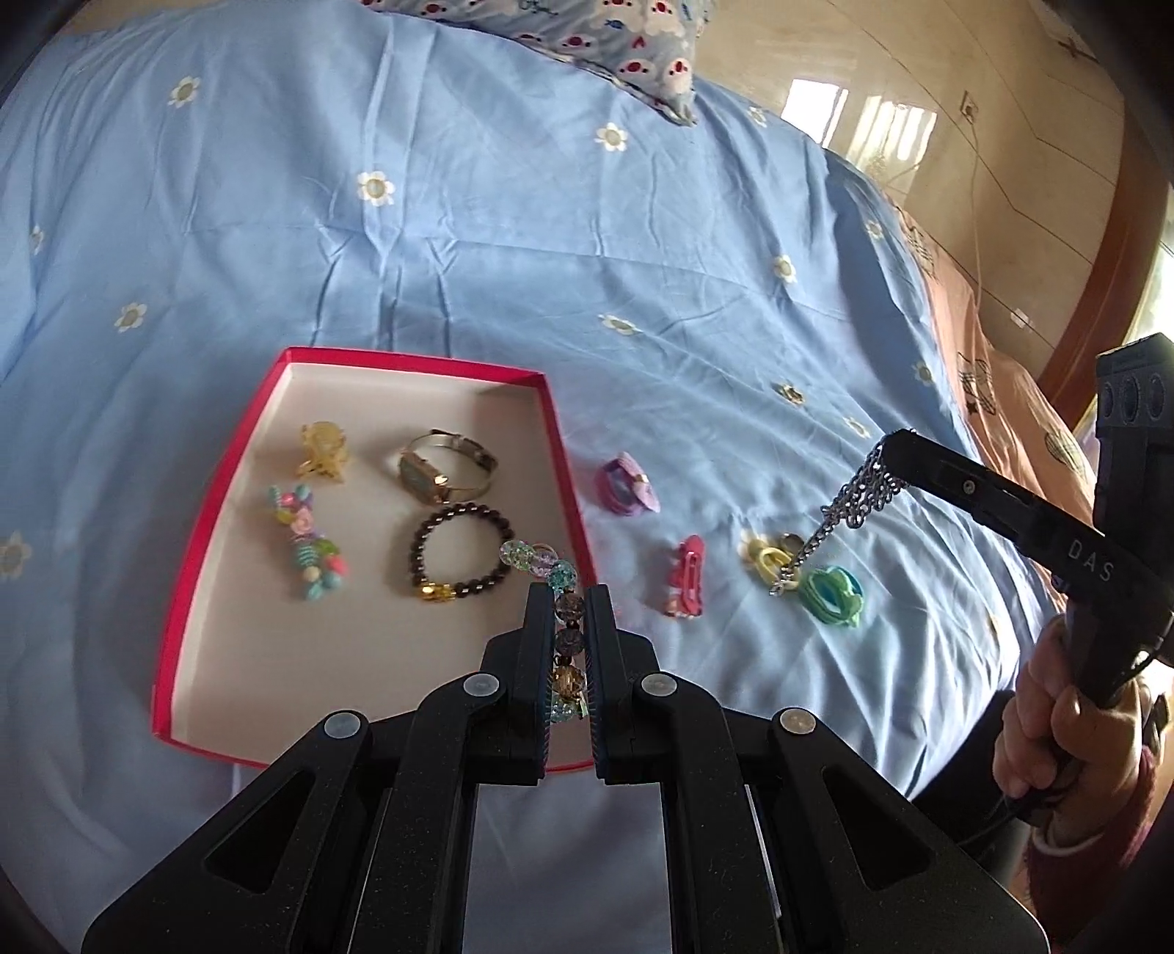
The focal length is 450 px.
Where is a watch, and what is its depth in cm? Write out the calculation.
Location: (430, 485)
Opposite edges: (401, 453), (489, 486)
Size in the image = sqrt((489 - 401)^2 + (486 - 453)^2) = 94 px
Real size ≈ 5.9 cm
Distance = focal length * real size / size in the image = 450 * 5.9 / 94 = 28.2 cm
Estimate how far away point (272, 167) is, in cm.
33.3
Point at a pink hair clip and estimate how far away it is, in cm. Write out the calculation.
Location: (625, 492)
Opposite edges: (603, 500), (648, 478)
Size in the image = sqrt((648 - 603)^2 + (500 - 478)^2) = 50 px
Real size ≈ 3.5 cm
Distance = focal length * real size / size in the image = 450 * 3.5 / 50 = 31.5 cm
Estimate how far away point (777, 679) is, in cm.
22.4
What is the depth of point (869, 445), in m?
0.47
